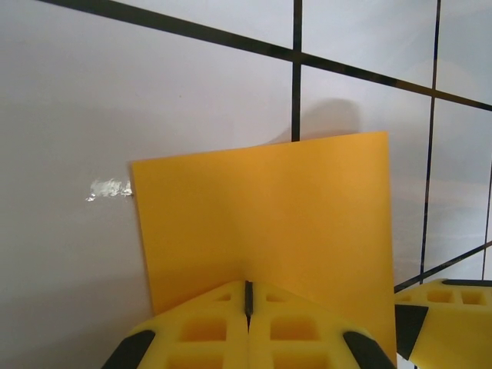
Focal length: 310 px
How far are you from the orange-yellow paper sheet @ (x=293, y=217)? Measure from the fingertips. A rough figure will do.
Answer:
3 cm
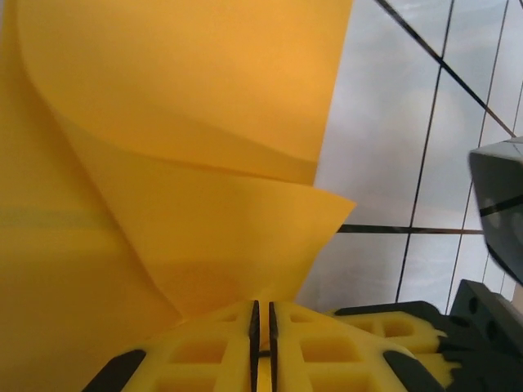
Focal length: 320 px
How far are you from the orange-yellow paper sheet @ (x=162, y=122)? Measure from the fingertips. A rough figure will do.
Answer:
6 cm
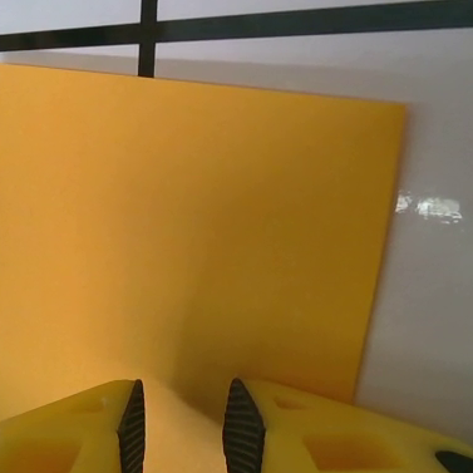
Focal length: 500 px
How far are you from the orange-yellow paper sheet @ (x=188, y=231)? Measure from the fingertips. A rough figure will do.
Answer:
3 cm
